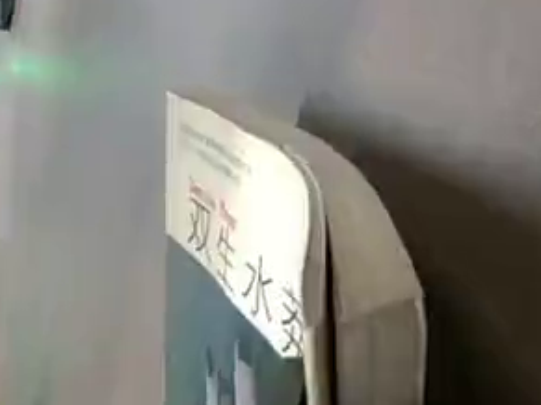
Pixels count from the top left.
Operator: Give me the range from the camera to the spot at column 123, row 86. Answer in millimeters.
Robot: 417 mm
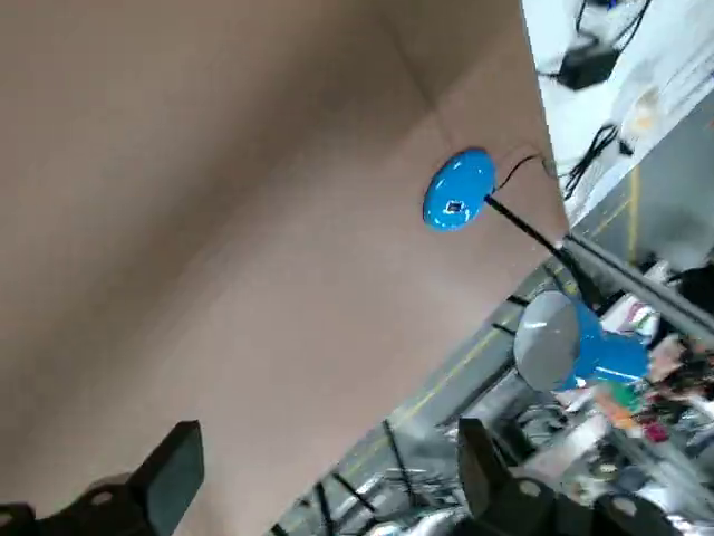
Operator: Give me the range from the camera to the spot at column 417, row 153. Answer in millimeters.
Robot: 587 mm
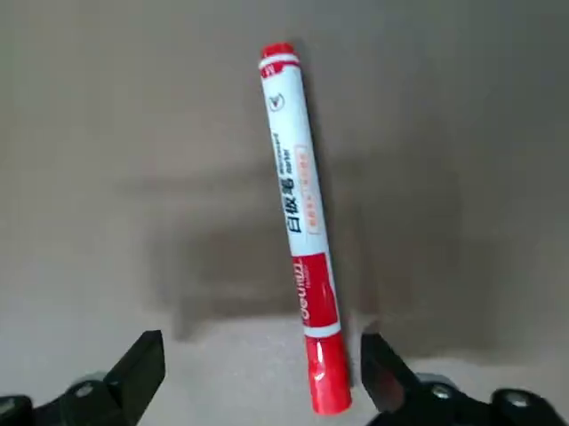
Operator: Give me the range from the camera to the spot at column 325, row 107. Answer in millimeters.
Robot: 136 mm
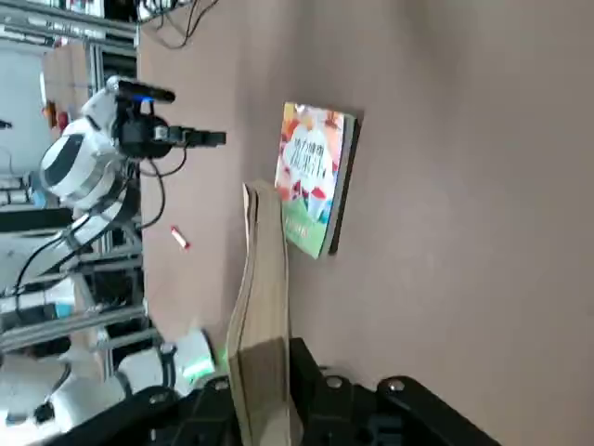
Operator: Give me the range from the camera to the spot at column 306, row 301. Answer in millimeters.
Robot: 685 mm
